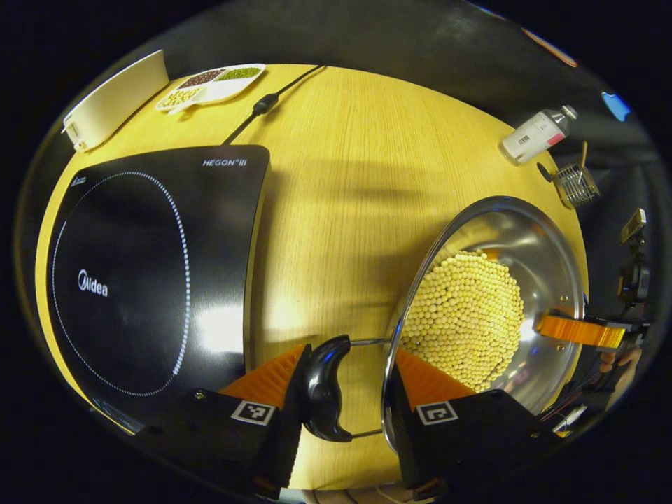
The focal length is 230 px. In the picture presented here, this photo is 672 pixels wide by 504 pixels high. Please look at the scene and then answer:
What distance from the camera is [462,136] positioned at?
25.5 centimetres

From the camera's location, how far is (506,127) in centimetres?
30.1

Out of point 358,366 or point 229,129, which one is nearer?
point 358,366

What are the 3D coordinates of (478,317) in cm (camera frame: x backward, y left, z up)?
(-16.9, -13.2, -6.9)

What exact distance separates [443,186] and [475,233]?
0.09 m

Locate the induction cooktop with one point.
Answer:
(144,265)

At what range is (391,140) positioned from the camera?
0.23 meters

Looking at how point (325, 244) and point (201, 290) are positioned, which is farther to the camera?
point (325, 244)

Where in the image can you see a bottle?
[537, 132]

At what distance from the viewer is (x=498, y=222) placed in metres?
0.15

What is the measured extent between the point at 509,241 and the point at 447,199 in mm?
84

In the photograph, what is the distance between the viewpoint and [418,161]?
223mm

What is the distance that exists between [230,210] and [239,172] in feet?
0.11

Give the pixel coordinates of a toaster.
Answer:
(113, 99)

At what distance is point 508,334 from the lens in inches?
6.62

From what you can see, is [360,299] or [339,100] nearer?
[360,299]

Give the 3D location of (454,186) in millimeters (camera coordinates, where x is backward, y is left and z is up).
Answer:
(-222, -135, 87)

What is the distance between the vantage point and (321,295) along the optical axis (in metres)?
0.17

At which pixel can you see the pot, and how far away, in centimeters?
[533, 245], 15.8 centimeters

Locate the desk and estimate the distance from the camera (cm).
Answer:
(348, 195), 19.7 cm

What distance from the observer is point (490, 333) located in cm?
16.6

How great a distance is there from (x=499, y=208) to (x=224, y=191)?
7.72 inches
